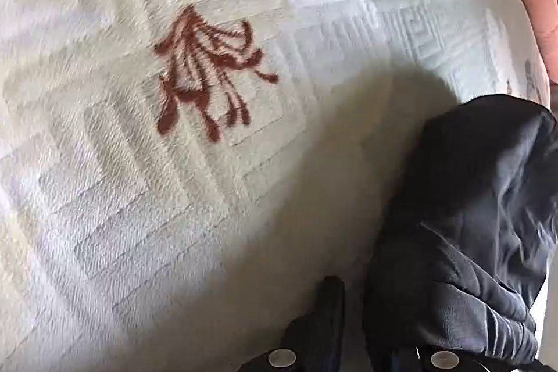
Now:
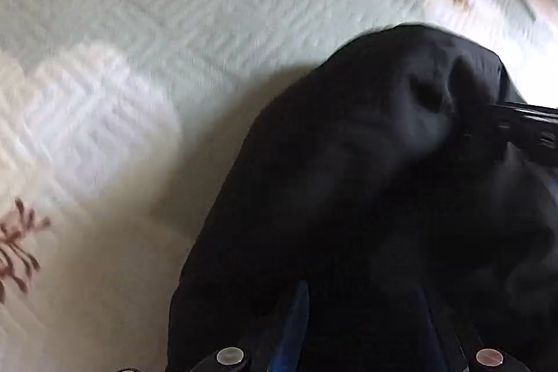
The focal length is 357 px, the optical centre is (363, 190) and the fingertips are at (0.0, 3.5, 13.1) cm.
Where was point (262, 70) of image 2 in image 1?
[433, 75]
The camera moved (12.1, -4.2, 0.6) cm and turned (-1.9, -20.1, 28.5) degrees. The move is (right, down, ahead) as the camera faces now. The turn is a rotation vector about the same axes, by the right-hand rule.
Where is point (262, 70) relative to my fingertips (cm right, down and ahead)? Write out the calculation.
Same point in image 1: (433, 75)
Lens distortion: small
Corrected for the turn = (433, 75) rotated by (1.9, 20.1, -28.5) degrees = (495, -6)
Disparity in x = 495 - 262 = 233 px
Pixels from centre = 495 - 363 = 132 px
Depth = (focal length * move right - pixels from centre * move ahead) / disparity = (357 * 12.1 - 132 * 0.6) / 233 = (4319.7 - 79.2) / 233 = 4240.5 / 233 = 18.2 cm
Right of the camera: about -5.5 cm
Down from the camera: about -6.5 cm
Offset = (right, down, depth) - fingertips = (-5.5, -6.5, 18.2) - (0.0, 3.5, 13.1) = (-5.5, -10.0, 5.1) cm
Would closing now pinch that exact spot? no
